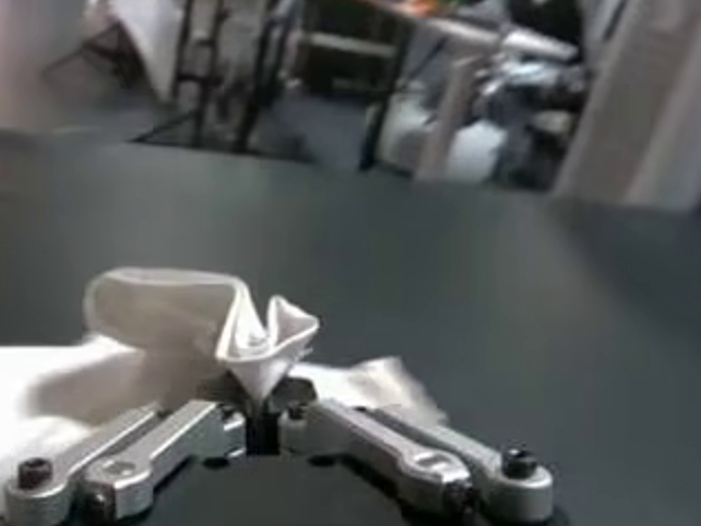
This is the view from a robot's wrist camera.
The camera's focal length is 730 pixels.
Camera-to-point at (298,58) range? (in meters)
Maybe 4.09 m.
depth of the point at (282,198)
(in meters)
Depth: 0.60 m.
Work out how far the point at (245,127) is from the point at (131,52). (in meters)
1.39 m
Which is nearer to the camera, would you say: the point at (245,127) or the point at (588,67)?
the point at (588,67)
